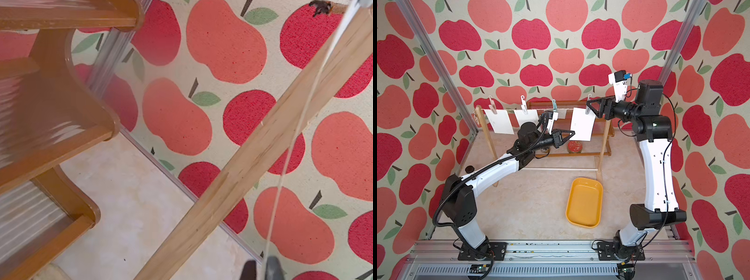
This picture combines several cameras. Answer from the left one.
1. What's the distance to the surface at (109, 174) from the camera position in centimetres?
61 cm
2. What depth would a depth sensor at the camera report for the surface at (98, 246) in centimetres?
51 cm
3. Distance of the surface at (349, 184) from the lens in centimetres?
57 cm
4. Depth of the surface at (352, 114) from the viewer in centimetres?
53 cm
